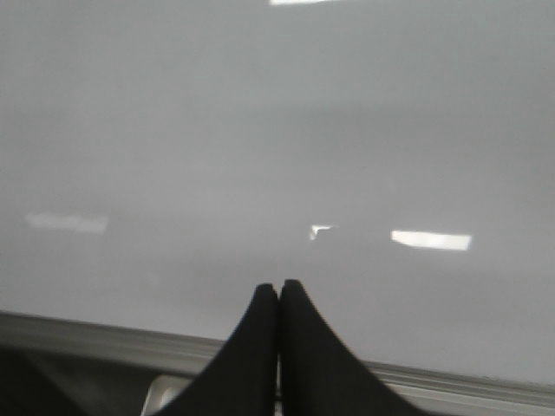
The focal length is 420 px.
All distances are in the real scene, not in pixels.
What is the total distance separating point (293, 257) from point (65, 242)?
0.419ft

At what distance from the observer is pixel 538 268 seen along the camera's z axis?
0.656 feet

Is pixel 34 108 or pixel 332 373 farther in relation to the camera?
pixel 34 108

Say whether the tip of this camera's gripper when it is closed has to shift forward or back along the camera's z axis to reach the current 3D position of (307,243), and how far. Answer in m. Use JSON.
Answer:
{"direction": "forward", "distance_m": 0.101}

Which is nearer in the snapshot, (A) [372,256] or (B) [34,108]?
(A) [372,256]

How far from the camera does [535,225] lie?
0.20 meters

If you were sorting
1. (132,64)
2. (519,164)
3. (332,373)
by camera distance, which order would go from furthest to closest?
(132,64) → (519,164) → (332,373)

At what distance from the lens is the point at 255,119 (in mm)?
222

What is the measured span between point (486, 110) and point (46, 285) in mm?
248

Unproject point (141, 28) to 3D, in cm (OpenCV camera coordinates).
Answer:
(-7.5, -9.2, 23.0)

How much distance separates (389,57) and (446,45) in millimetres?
26

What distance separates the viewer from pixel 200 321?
0.23 meters

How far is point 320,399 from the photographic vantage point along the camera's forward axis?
6.4 centimetres

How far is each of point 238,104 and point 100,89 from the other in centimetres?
7.8

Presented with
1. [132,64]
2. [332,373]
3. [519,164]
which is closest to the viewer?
[332,373]

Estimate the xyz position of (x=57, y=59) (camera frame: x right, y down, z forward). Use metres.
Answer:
(-0.123, -0.077, 0.237)

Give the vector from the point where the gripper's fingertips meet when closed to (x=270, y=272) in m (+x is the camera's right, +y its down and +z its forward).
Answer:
(-0.006, 0.007, 0.104)

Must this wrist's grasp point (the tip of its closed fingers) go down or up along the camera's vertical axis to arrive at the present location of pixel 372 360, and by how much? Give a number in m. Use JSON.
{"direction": "down", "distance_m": 0.048}

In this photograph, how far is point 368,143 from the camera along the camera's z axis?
21.3 cm

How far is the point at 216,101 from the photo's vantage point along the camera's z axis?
8.80 inches

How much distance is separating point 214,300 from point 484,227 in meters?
0.14

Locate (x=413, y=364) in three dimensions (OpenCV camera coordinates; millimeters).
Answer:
(64, 80, 207)

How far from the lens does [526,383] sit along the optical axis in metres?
0.20

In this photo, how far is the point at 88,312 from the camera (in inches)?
9.27

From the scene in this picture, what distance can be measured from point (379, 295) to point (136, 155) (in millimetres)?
146

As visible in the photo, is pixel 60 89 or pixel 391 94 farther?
pixel 60 89

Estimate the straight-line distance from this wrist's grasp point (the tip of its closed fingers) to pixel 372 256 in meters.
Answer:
0.10
